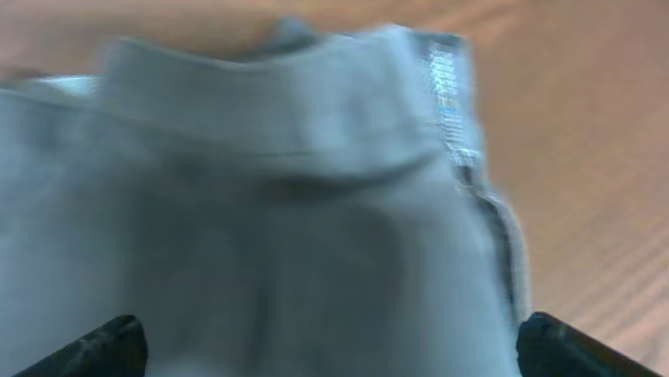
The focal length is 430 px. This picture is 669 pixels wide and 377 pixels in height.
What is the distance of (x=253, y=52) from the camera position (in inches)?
9.76

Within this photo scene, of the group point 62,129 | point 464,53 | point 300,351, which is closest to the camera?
point 300,351

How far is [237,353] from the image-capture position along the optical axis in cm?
19.5

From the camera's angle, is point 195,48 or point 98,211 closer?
point 98,211

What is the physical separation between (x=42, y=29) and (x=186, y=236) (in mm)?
160

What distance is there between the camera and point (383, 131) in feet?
0.751

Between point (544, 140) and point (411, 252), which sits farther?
point (544, 140)

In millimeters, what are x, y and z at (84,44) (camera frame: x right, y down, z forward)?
(-147, -85, 249)

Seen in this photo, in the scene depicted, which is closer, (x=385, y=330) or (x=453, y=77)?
(x=385, y=330)

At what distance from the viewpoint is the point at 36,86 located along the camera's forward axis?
23.5 centimetres

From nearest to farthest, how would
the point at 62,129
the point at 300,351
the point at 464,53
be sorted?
the point at 300,351 → the point at 62,129 → the point at 464,53

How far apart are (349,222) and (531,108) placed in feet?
0.405

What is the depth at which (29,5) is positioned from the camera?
0.837 ft

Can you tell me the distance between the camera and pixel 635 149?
0.235 m

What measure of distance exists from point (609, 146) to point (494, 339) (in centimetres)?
12.7

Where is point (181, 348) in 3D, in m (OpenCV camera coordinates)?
(-0.069, 0.072, 0.191)

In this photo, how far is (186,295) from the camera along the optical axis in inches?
7.91

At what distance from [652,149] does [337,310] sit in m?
0.195

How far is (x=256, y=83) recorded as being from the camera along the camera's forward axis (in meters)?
0.233

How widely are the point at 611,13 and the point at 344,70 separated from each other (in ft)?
0.556

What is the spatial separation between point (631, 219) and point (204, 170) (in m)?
0.226

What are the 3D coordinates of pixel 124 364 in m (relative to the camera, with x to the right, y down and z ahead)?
(-0.043, 0.036, 0.086)

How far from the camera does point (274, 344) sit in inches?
7.77
